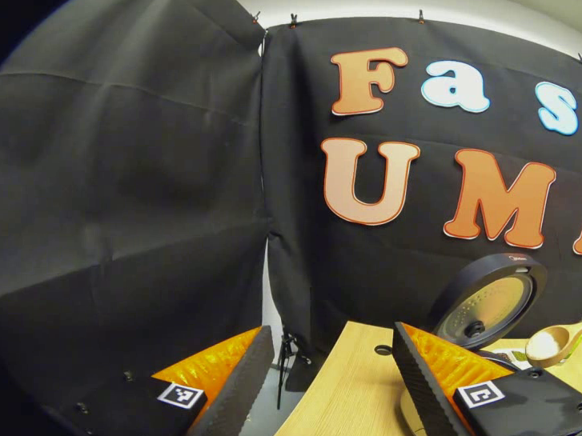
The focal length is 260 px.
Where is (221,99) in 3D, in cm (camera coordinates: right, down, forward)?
(-24.5, -44.1, 74.6)

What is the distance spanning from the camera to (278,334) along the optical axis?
1158mm

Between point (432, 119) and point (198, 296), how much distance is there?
96.7 cm

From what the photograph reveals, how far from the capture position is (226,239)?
810mm

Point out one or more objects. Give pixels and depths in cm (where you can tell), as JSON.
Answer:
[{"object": "wooden spoon", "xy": [556, 341]}, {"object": "rice cooker", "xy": [487, 300], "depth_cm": 32.1}]

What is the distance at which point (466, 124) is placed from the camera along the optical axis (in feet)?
2.083

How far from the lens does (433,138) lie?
2.288 ft

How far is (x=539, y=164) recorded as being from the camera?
51.2 cm

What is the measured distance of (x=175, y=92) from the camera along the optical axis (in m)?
0.557

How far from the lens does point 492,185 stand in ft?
2.007

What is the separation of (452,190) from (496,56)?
648 mm

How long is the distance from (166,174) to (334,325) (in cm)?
98.7

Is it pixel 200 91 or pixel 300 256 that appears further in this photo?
pixel 300 256

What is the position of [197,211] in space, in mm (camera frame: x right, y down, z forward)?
(-265, -20, 687)

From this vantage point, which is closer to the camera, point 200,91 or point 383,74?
point 200,91

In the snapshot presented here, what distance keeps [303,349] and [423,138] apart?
124.2 centimetres

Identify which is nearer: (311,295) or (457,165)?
(457,165)

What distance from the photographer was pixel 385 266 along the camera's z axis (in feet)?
2.788
